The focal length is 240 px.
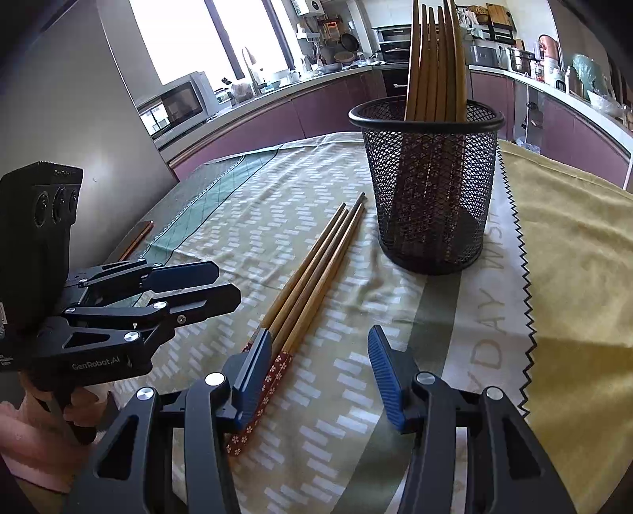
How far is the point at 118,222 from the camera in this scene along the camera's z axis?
0.444 metres

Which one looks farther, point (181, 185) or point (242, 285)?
point (181, 185)

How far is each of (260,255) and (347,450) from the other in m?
0.166

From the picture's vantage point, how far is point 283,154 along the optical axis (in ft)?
1.212

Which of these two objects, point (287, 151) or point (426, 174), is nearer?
point (426, 174)

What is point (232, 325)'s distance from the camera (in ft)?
0.541

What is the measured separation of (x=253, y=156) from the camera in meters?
0.408

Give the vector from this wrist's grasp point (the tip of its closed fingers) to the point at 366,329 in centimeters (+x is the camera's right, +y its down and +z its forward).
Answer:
(2.7, -0.4, 0.6)

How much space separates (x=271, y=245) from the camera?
0.213m

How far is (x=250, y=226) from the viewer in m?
0.245

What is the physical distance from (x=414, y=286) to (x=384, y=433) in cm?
8.9

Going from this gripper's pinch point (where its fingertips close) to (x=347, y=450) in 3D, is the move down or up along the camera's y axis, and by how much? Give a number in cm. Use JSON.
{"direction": "down", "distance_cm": 4.8}

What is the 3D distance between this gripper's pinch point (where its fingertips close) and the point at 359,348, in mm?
22

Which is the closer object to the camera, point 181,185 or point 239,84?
point 181,185

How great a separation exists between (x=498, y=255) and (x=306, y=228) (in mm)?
161

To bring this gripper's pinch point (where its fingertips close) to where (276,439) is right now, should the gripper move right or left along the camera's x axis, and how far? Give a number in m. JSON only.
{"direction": "left", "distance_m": 0.023}

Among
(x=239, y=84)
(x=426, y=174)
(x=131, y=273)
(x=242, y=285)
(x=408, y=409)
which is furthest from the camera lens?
(x=239, y=84)

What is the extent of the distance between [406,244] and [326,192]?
0.132m

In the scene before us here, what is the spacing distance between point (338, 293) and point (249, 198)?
19.8 centimetres

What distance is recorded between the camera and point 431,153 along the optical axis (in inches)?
3.56

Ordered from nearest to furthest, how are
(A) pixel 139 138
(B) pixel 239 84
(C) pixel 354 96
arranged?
(A) pixel 139 138, (B) pixel 239 84, (C) pixel 354 96

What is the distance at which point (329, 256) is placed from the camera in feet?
0.586

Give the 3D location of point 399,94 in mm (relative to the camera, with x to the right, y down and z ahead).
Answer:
(758, -1663, 1704)

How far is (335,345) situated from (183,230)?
10.77 inches

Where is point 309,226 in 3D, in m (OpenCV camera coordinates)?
(-0.007, -0.042, 0.215)

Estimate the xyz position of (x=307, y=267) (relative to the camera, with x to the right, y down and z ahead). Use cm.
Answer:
(-0.8, -0.4, 17.7)

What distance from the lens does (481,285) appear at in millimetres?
128
